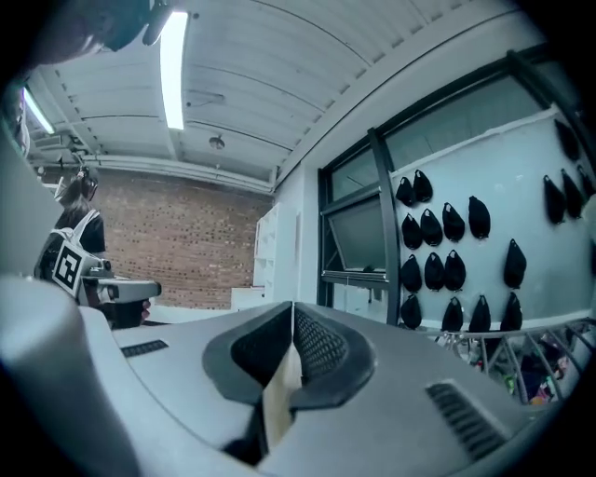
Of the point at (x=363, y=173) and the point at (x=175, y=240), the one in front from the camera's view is the point at (x=363, y=173).
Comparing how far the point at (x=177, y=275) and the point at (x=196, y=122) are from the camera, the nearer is the point at (x=196, y=122).
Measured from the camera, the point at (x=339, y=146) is 157 centimeters away.
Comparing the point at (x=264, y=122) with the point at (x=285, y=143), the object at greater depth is the point at (x=285, y=143).
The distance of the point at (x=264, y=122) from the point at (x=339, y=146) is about 102 centimeters.
